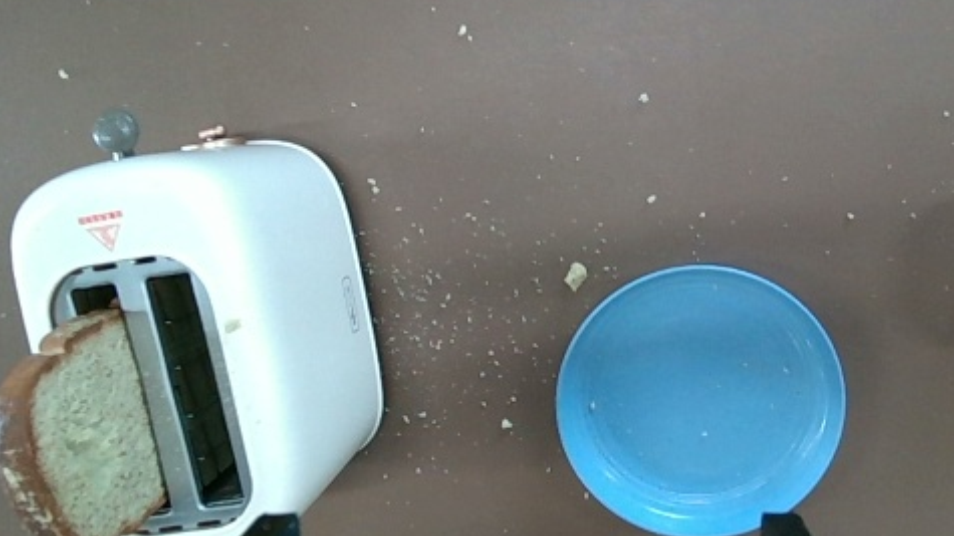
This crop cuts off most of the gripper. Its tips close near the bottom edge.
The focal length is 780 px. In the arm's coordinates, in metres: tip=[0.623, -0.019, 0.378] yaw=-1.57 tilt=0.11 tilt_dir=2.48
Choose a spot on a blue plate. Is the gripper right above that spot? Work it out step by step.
Blue plate: pixel (699, 378)
Going straight down, the gripper lands at: (605, 228)
Gap right in the image ≈ 0.065 m
Gap up in the image ≈ -0.106 m
Image right, in the arm's axes = (cos(yaw), sin(yaw)) = (cos(-1.57), sin(-1.57)) = (0.001, -1.000)
Image up, in the arm's axes = (-sin(yaw), cos(yaw)) = (1.000, 0.001)
Move = gap right × image right + gap up × image up = 0.065 × (0.001, -1.000) + (-0.106) × (1.000, 0.001) = (-0.106, -0.065) m
Target = tip + move = (0.623, -0.019) + (-0.106, -0.065) = (0.517, -0.084) m
Length of the move = √((-0.106)² + (-0.065)²) = 0.124 m
Lined up (within 0.02 m)? 0.124 ≥ 0.02, so no
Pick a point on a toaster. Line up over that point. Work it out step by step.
Toaster: pixel (217, 241)
Going straight down, the gripper lands at: (605, 228)
Gap right in the image ≈ -0.190 m
Gap up in the image ≈ 0.023 m
Image right, in the arm's axes = (cos(yaw), sin(yaw)) = (cos(-1.57), sin(-1.57)) = (0.001, -1.000)
Image up, in the arm's axes = (-sin(yaw), cos(yaw)) = (1.000, 0.001)
Move = gap right × image right + gap up × image up = -0.190 × (0.001, -1.000) + 0.023 × (1.000, 0.001) = (0.023, 0.190) m
Target = tip + move = (0.623, -0.019) + (0.023, 0.190) = (0.646, 0.171) m
Length of the move = √(0.023² + 0.190²) = 0.191 m
Lined up already (within 0.02 m)? 0.191 ≥ 0.02, so no
